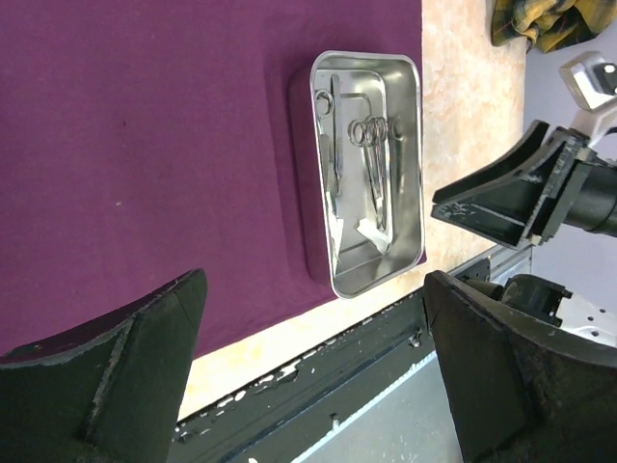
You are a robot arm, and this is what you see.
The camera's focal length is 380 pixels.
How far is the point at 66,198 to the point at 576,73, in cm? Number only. 38.1
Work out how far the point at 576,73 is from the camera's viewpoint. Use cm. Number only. 28.1
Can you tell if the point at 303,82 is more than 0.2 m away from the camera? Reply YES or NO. YES
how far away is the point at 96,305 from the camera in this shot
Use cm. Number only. 27.5
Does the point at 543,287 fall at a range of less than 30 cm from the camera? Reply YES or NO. NO
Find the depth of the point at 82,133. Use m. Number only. 0.255
